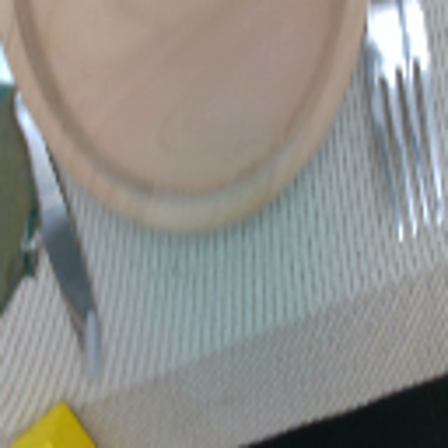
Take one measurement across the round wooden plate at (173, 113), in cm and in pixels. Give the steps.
Actual size ≈ 11.1 cm
Edges: (36, 115), (334, 115)
Size in the image = 334 - 36 = 298 px
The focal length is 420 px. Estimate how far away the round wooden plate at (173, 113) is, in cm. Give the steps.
Depth = focal length * actual size / size in the image = 420 * 11.1 / 298 = 15.6 cm
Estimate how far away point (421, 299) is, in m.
0.186
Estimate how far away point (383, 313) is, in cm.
18.8
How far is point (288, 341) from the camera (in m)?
0.194
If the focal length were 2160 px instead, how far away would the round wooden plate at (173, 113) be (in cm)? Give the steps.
Depth = focal length * actual size / size in the image = 2160 * 11.1 / 298 = 80.5 cm
